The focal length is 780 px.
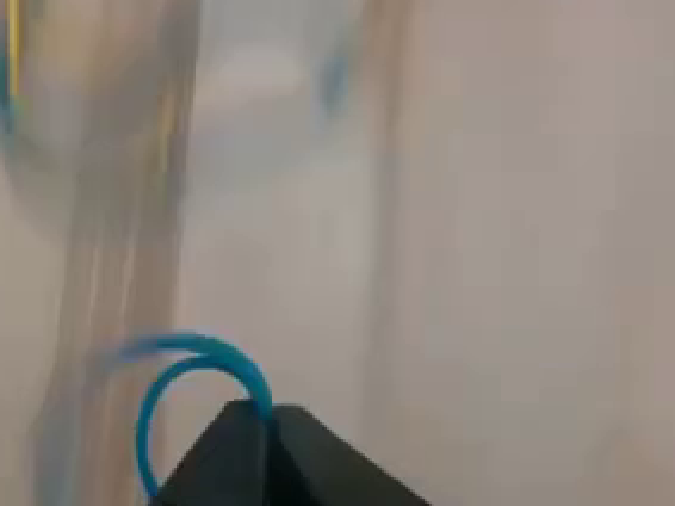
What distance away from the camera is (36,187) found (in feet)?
0.543

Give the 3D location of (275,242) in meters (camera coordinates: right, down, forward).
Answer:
(-0.014, -0.002, 0.173)

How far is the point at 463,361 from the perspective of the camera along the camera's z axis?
17.6 centimetres

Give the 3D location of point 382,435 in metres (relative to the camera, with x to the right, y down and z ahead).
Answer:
(0.009, 0.040, 0.170)

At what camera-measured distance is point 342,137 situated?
180 millimetres

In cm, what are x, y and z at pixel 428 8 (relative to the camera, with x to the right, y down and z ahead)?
(2.0, -5.6, 18.9)

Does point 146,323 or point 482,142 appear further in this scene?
point 482,142

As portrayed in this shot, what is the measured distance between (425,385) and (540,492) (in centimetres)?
3.3

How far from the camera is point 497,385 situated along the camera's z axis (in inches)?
6.95

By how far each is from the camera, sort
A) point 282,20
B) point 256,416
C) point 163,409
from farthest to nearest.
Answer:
point 282,20 → point 163,409 → point 256,416

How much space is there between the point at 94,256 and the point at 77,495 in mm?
52

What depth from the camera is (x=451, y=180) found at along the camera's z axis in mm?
183

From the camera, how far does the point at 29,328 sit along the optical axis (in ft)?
0.525

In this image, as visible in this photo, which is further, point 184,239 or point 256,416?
point 184,239

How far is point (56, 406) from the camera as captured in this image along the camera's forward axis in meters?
0.158

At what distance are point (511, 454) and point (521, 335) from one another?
0.026 metres

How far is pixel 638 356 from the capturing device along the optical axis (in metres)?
0.183

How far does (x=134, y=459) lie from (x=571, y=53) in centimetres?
13.6

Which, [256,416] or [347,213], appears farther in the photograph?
[347,213]

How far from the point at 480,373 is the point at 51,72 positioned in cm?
11.7

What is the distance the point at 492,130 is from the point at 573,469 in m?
0.077

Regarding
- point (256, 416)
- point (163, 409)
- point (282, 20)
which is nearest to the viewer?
point (256, 416)

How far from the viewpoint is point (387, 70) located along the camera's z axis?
7.28 inches
